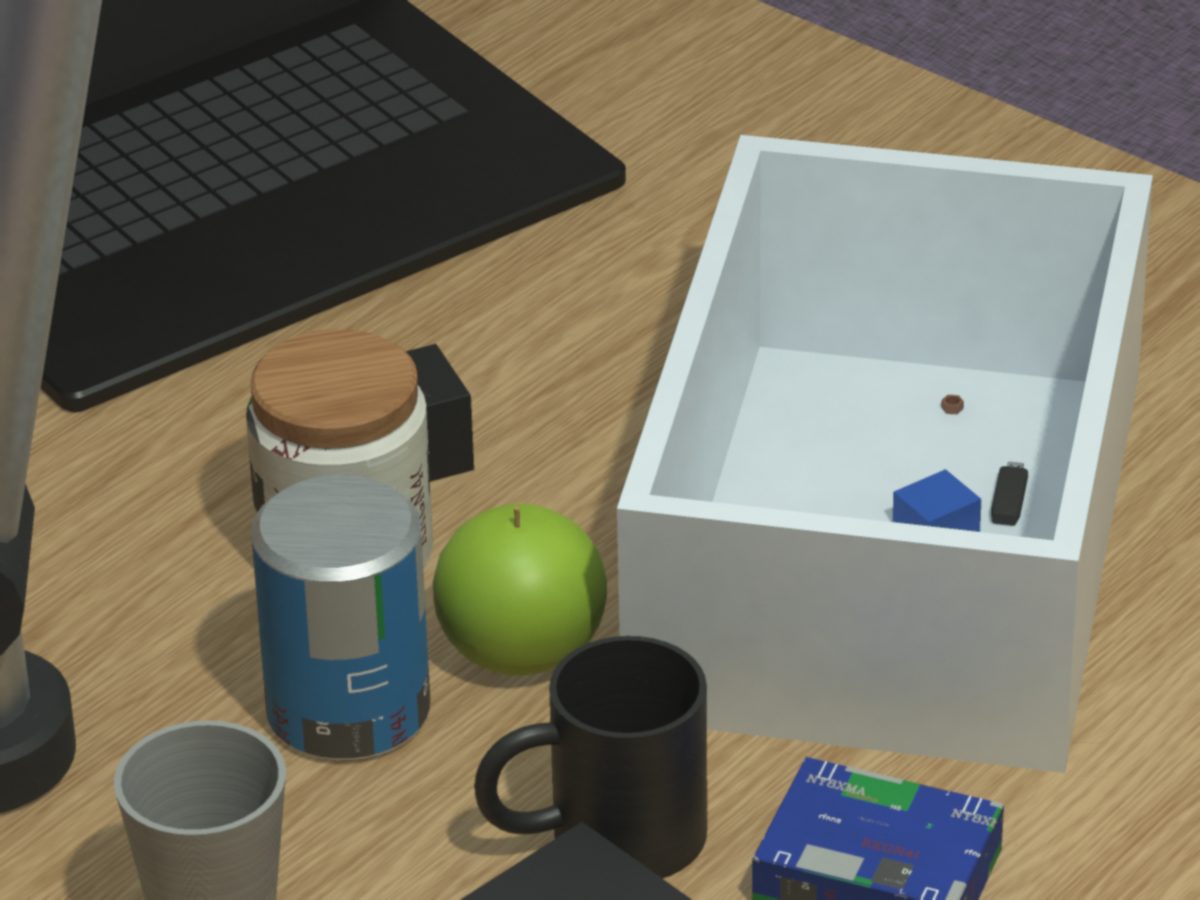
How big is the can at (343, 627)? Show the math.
Real size: about 12.7 cm
Opposite edges: (331, 475), (355, 759)
Size in pixels = sqrt((355 - 331)^2 + (759 - 475)^2) = 285 px
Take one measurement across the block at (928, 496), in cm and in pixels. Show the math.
Real size: about 4.2 cm
Opposite edges: (893, 493), (981, 503)
Size in pixels = sqrt((981 - 893)^2 + (503 - 493)^2) = 89 px
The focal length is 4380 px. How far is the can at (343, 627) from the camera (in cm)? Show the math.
Depth = focal length * real size / size in pixels = 4380 * 12.7 / 285 = 195.2 cm
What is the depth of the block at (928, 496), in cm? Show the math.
Depth = focal length * real size / size in pixels = 4380 * 4.2 / 89 = 206.7 cm
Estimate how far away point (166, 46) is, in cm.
238.2
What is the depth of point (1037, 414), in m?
2.140
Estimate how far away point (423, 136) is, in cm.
233.1
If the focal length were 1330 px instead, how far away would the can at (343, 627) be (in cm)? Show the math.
Depth = focal length * real size / size in pixels = 1330 * 12.7 / 285 = 59.3 cm
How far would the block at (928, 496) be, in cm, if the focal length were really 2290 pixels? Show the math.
Depth = focal length * real size / size in pixels = 2290 * 4.2 / 89 = 108.1 cm
